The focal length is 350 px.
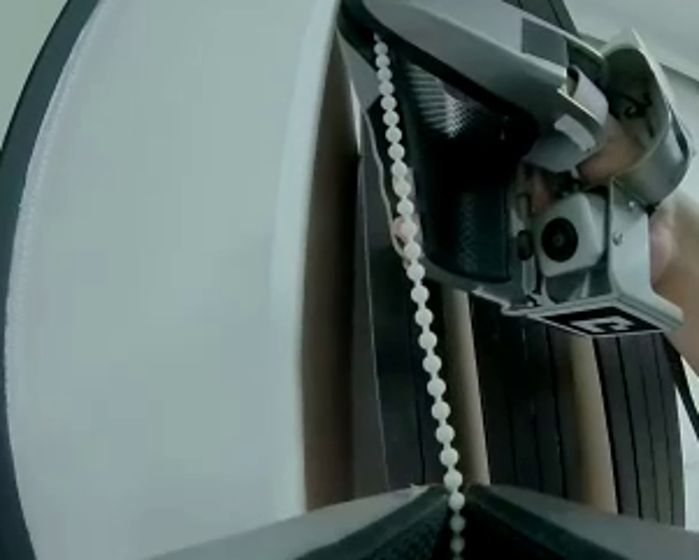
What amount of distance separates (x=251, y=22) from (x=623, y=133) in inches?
12.12

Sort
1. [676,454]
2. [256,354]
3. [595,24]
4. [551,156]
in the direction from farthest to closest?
[595,24], [676,454], [256,354], [551,156]

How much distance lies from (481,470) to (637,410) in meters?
0.227

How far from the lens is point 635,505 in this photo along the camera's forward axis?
12.04 inches

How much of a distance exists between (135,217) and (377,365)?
219 millimetres

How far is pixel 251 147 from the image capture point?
0.265 metres

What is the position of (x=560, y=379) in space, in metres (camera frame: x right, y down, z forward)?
(0.244, 0.116, 0.349)

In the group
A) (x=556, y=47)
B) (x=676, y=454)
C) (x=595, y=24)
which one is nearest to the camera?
(x=556, y=47)

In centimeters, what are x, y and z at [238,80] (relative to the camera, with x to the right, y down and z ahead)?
(-9.5, -16.0, 27.5)

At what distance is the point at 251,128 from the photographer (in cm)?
26.7

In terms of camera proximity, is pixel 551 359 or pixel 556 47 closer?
pixel 556 47

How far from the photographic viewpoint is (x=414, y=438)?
0.256 metres

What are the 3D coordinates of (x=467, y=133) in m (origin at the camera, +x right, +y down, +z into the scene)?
(0.047, -0.063, 0.139)

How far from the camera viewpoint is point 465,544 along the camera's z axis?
3.23 inches

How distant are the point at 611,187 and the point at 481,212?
0.058 m

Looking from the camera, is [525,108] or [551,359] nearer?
[525,108]

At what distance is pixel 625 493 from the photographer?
311 mm

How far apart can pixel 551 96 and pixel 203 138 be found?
0.247m

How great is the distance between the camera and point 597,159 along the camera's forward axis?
0.129 metres

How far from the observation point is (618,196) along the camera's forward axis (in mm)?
119

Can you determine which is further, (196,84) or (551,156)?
(196,84)

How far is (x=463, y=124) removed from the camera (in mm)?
138
